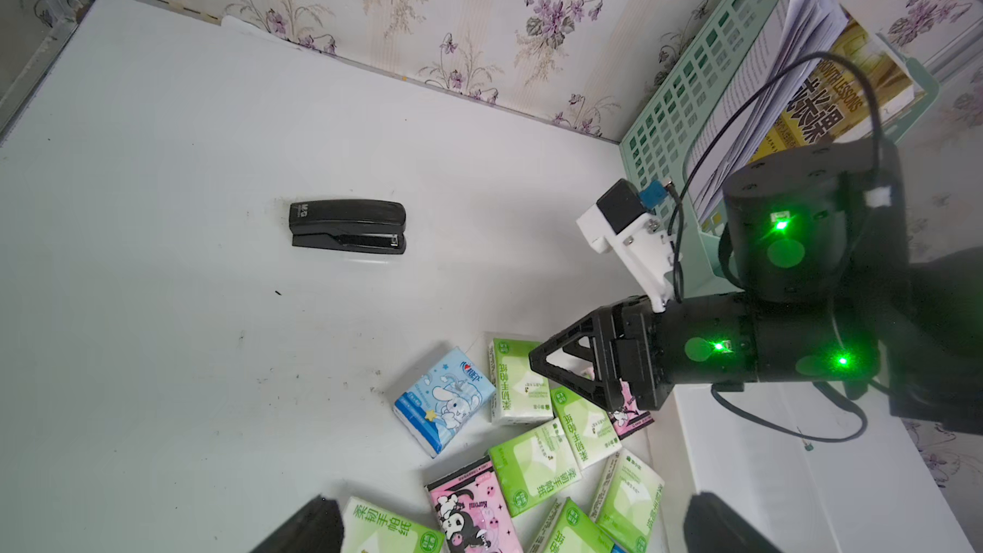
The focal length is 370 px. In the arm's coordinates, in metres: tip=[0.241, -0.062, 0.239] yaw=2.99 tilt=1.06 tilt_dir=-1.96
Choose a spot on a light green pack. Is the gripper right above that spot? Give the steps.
Light green pack: at (389, 550)
Where the gripper would land: (406, 531)
Offset right in the image ~ -0.010 m
Offset up in the image ~ -0.011 m
Image right, in the arm's axes = (cos(yaw), sin(yaw)) = (cos(2.99), sin(2.99)) = (-0.989, 0.151)
Image up, in the arm's axes = (-sin(yaw), cos(yaw)) = (-0.151, -0.989)
Move = offset right * image right + offset up * image up = -0.010 * (-0.989, 0.151) + (-0.011) * (-0.151, -0.989) = (0.012, 0.009) m
Goal = tip + move = (0.241, -0.062) + (0.012, 0.009) = (0.253, -0.053) m
Length of the move = sqrt(0.012**2 + 0.009**2) = 0.015 m
Lined up (within 0.02 m)? 0.015 < 0.02, so yes
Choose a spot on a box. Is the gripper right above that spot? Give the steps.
Box: at (466, 496)
Where the gripper would land: (406, 531)
Offset right in the image ~ 0.042 m
Offset up in the image ~ 0.023 m
Image right, in the arm's axes = (cos(yaw), sin(yaw)) = (cos(2.99), sin(2.99)) = (-0.989, 0.151)
Image up, in the arm's axes = (-sin(yaw), cos(yaw)) = (-0.151, -0.989)
Move = offset right * image right + offset up * image up = 0.042 * (-0.989, 0.151) + 0.023 * (-0.151, -0.989) = (-0.045, -0.016) m
Goal = tip + move = (0.241, -0.062) + (-0.045, -0.016) = (0.196, -0.078) m
Length of the move = sqrt((-0.045)**2 + (-0.016)**2) = 0.048 m
Lined up (within 0.02 m)? 0.048 >= 0.02, so no
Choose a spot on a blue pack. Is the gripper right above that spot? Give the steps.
Blue pack: at (437, 405)
Where the gripper would land: (406, 531)
Offset right in the image ~ 0.013 m
Offset up in the image ~ 0.086 m
Image right, in the arm's axes = (cos(yaw), sin(yaw)) = (cos(2.99), sin(2.99)) = (-0.989, 0.151)
Image up, in the arm's axes = (-sin(yaw), cos(yaw)) = (-0.151, -0.989)
Move = offset right * image right + offset up * image up = 0.013 * (-0.989, 0.151) + 0.086 * (-0.151, -0.989) = (-0.026, -0.083) m
Goal = tip + move = (0.241, -0.062) + (-0.026, -0.083) = (0.215, -0.145) m
Length of the move = sqrt((-0.026)**2 + (-0.083)**2) = 0.087 m
Lined up (within 0.02 m)? 0.087 >= 0.02, so no
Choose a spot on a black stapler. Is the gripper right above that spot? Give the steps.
Black stapler: at (354, 223)
Where the gripper would land: (406, 531)
Offset right in the image ~ -0.083 m
Offset up in the image ~ 0.232 m
Image right, in the arm's axes = (cos(yaw), sin(yaw)) = (cos(2.99), sin(2.99)) = (-0.989, 0.151)
Image up, in the arm's axes = (-sin(yaw), cos(yaw)) = (-0.151, -0.989)
Move = offset right * image right + offset up * image up = -0.083 * (-0.989, 0.151) + 0.232 * (-0.151, -0.989) = (0.047, -0.242) m
Goal = tip + move = (0.241, -0.062) + (0.047, -0.242) = (0.288, -0.304) m
Length of the move = sqrt(0.047**2 + (-0.242)**2) = 0.247 m
Lined up (within 0.02 m)? 0.247 >= 0.02, so no
